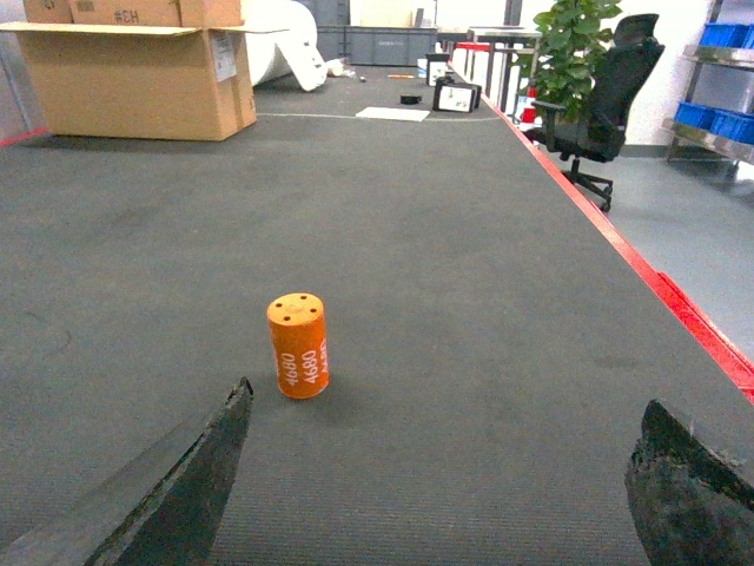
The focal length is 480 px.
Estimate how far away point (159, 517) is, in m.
0.07
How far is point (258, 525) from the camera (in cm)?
31.5
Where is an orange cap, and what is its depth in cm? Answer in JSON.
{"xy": [297, 313], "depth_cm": 37.7}
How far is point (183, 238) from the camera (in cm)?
68.5
